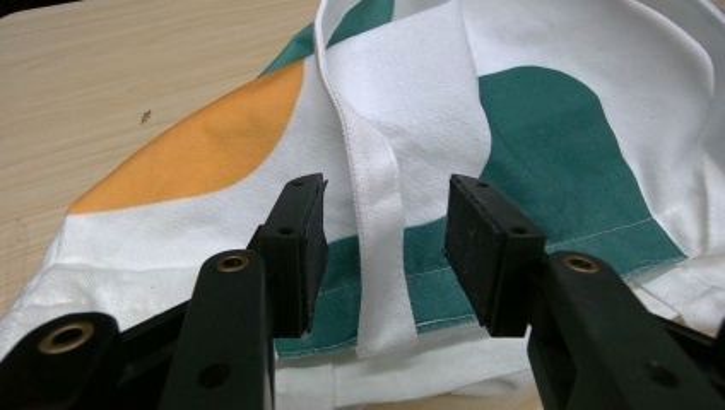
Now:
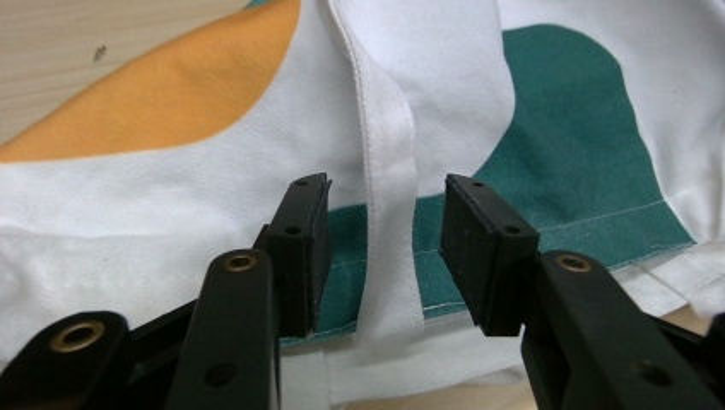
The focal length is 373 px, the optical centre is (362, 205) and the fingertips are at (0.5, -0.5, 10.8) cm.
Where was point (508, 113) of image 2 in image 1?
[486, 149]
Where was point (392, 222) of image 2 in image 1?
[383, 248]
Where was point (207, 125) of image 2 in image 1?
[231, 175]
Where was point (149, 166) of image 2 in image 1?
[186, 211]
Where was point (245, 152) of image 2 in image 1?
[262, 196]
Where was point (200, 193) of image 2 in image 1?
[226, 231]
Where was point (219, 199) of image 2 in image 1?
[242, 235]
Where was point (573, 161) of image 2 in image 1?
[556, 186]
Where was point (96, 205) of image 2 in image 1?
[145, 245]
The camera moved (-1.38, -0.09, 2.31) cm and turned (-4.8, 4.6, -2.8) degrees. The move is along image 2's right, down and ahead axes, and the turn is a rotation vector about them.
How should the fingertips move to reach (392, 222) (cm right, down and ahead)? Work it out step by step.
Same point in image 1: (383, 248)
Lens distortion: small
With the camera's turn undone = (383, 248) rotated by (4.8, -4.6, 2.8) degrees = (352, 217)
Shift in x = 352 - 392 = -40 px
Pixels from centre = 352 - 362 = -10 px
Depth = (focal length * move right - pixels from centre * move ahead) / shift = (373 * (-1.38) - (-10) * 2.31) / (-40) = (-514.74 - (-23.1)) / (-40) = -491.64 / (-40) = 12.3 cm
Right of the camera = (x - centre x) * depth / focal length = (392 - 362) * 12.3 / 373 = 1.0 cm
Down from the camera = (y - centre y) * depth / focal length = (222 - 205) * 12.3 / 373 = 0.6 cm
Offset = (right, down, depth) - fingertips = (1.0, 0.6, 12.3) - (0.5, -0.5, 10.8) = (0.5, 1.1, 1.5) cm
If I closed now, would that point be between the fingertips? maybe
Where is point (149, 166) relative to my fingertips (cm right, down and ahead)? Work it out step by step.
Same point in image 1: (186, 211)
Lens distortion: small
With the camera's turn undone = (186, 211) rotated by (4.8, -4.6, 2.8) degrees = (148, 170)
Shift in y = 170 - 166 = 4 px, too small to triangulate
Estimated depth: about 15.8 cm
Right of the camera = (x - centre x) * depth / focal length = (149 - 362) * 15.8 / 373 = -9.0 cm
Down from the camera = (y - centre y) * depth / focal length = (166 - 205) * 15.8 / 373 = -1.7 cm
Offset = (right, down, depth) - fingertips = (-9.0, -1.7, 15.8) - (0.5, -0.5, 10.8) = (-9.5, -1.2, 5.0) cm
If I closed now, would that point be between the fingertips? no
